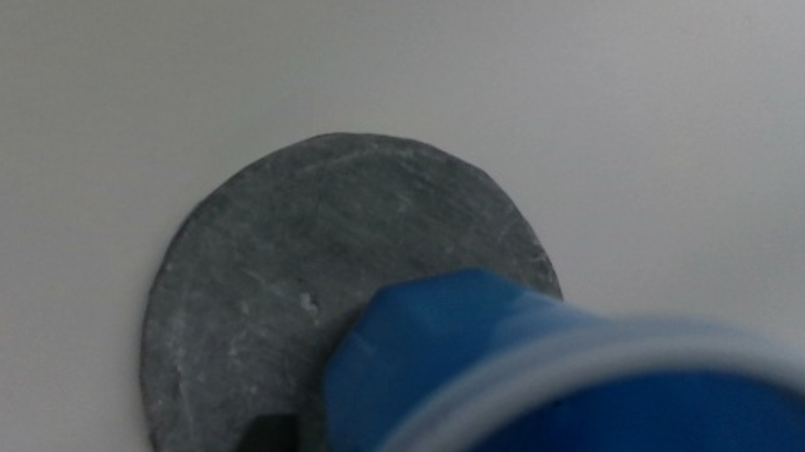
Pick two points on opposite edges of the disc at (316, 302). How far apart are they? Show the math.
Actual size ~ 9.2 cm
Endpoints: (150, 440), (479, 168)
Size in the image = sqrt((479 - 150)**2 + (440 - 168)**2) = 427 px
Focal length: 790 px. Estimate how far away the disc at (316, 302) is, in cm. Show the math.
Distance = focal length * actual size / size in the image = 790 * 9.2 / 427 = 17.0 cm
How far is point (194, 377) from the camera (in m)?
0.170
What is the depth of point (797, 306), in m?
0.198
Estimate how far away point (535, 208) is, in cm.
18.6
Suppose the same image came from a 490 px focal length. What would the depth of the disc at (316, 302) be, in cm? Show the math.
Distance = focal length * actual size / size in the image = 490 * 9.2 / 427 = 10.6 cm
